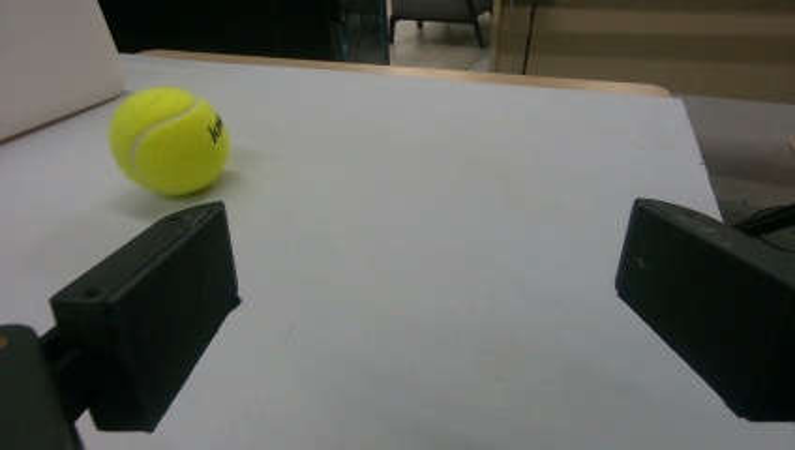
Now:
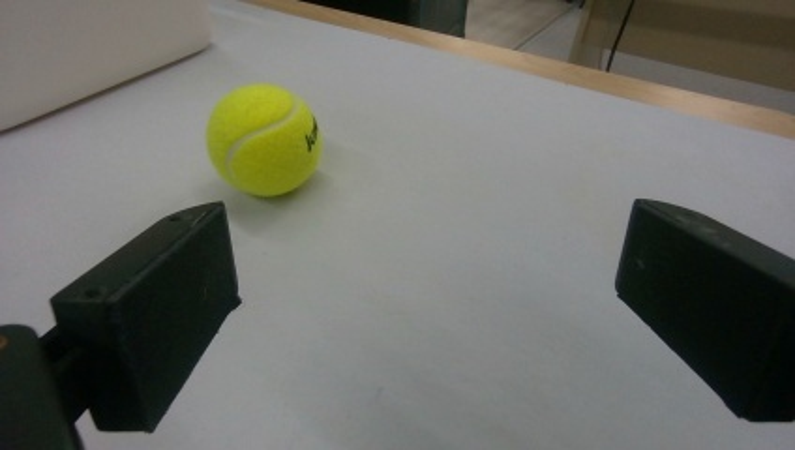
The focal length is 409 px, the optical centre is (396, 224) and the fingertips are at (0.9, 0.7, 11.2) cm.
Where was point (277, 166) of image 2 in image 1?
[182, 155]
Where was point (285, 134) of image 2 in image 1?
[187, 124]
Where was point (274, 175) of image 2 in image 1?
[181, 165]
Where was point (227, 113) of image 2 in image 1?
[126, 112]
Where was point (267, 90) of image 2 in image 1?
[166, 90]
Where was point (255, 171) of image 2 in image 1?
[161, 163]
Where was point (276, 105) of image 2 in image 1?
[175, 101]
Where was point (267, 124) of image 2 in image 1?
[167, 117]
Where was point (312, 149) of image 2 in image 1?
[217, 141]
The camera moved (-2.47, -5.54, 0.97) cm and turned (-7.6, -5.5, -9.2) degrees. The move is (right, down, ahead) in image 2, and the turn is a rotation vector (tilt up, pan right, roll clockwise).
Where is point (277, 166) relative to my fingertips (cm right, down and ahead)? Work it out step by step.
In image 1: (182, 155)
Lens distortion: small
Corrected for the turn = (182, 155) rotated by (7.6, 5.5, 9.2) degrees = (241, 72)
Parallax in y = 72 - 166 = -94 px
Pixels from centre = 72 - 224 = -152 px
Depth = (focal length * move down - pixels from centre * move ahead) / parallax = (409 * (-5.54) - (-152) * 0.97) / (-94) = (-2265.86 - (-147.44)) / (-94) = -2118.42 / (-94) = 22.5 cm
Right of the camera = (x - centre x) * depth / focal length = (277 - 396) * 22.5 / 409 = -6.5 cm
Down from the camera = (y - centre y) * depth / focal length = (166 - 224) * 22.5 / 409 = -3.2 cm
Offset = (right, down, depth) - fingertips = (-6.5, -3.2, 22.5) - (0.9, 0.7, 11.2) = (-7.4, -3.9, 11.3) cm
Between the fingers? no
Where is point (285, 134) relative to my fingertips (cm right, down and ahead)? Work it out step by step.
In image 1: (187, 124)
Lens distortion: small
Corrected for the turn = (187, 124) rotated by (7.6, 5.5, 9.2) degrees = (249, 40)
Parallax in y = 40 - 134 = -94 px
Pixels from centre = 40 - 224 = -184 px
Depth = (focal length * move down - pixels from centre * move ahead) / parallax = (409 * (-5.54) - (-184) * 0.97) / (-94) = (-2265.86 - (-178.48)) / (-94) = -2087.38 / (-94) = 22.2 cm
Right of the camera = (x - centre x) * depth / focal length = (285 - 396) * 22.2 / 409 = -6.0 cm
Down from the camera = (y - centre y) * depth / focal length = (134 - 224) * 22.2 / 409 = -4.9 cm
Offset = (right, down, depth) - fingertips = (-6.0, -4.9, 22.2) - (0.9, 0.7, 11.2) = (-6.9, -5.6, 11.0) cm
Between the fingers? no
